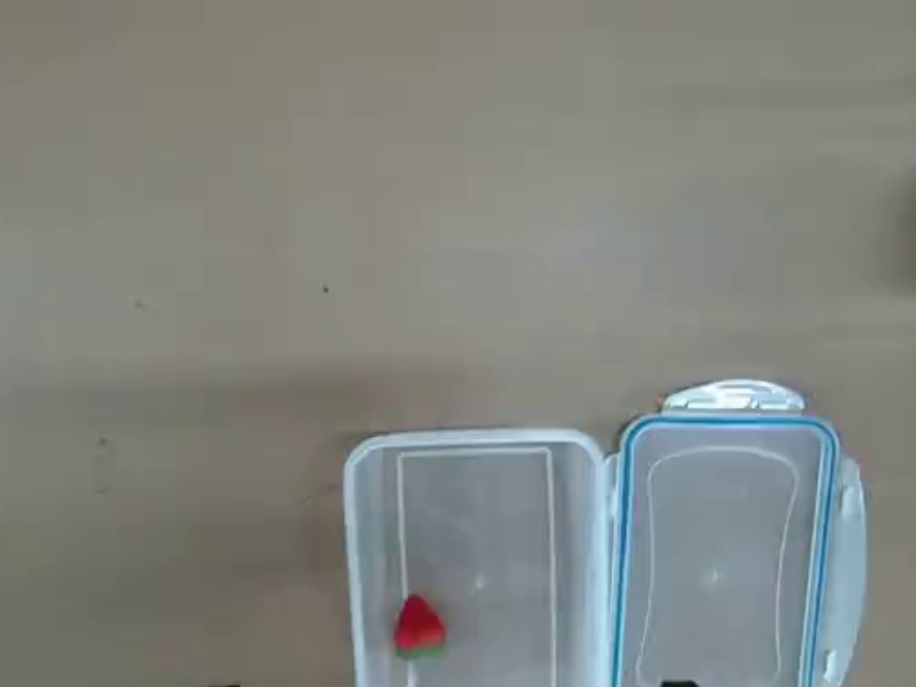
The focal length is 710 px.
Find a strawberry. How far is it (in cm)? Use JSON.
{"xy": [421, 627], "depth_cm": 41.2}
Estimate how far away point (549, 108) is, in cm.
37.8
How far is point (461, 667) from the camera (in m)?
0.430
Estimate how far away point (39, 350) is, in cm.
38.7
